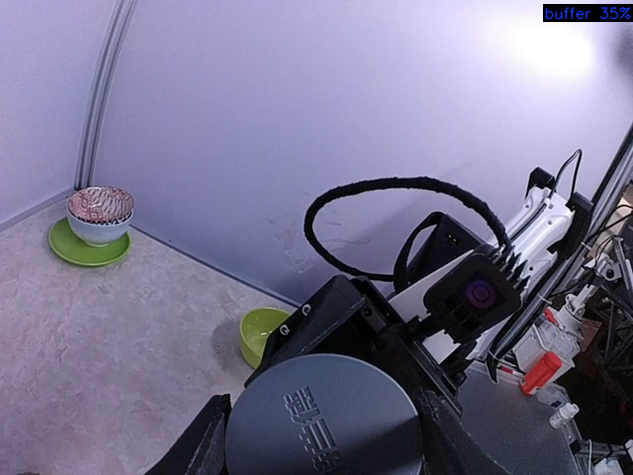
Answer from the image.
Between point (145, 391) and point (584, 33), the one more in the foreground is point (145, 391).
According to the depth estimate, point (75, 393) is three hundred eight millimetres from the camera.
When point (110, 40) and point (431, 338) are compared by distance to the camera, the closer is point (431, 338).
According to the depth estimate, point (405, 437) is seventy-four millimetres from the camera.
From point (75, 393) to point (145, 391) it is eighty-nine millimetres.
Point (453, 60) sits five hundred nine millimetres from the camera.
